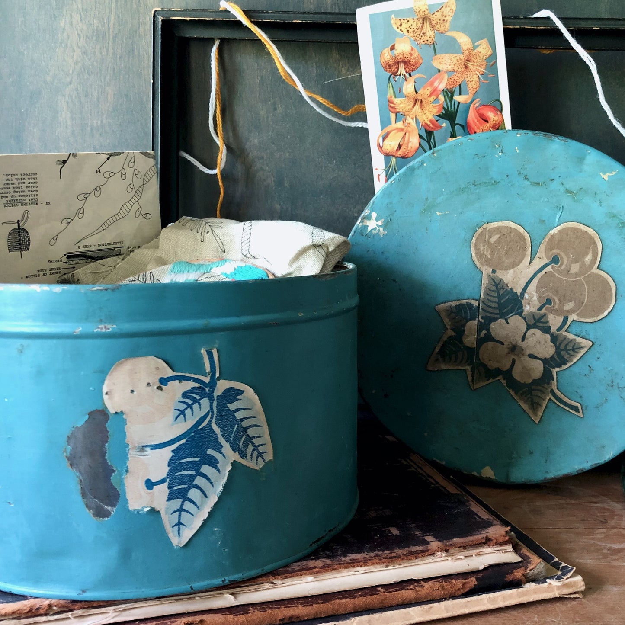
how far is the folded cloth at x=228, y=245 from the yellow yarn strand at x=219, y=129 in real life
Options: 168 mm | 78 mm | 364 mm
168 mm
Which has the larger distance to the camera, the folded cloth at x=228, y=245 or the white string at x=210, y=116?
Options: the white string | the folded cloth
the white string
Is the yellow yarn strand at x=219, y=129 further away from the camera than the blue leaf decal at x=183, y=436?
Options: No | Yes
Yes
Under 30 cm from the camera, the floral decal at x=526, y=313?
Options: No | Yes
No
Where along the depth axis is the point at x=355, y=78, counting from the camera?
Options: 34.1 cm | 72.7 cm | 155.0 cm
72.7 cm
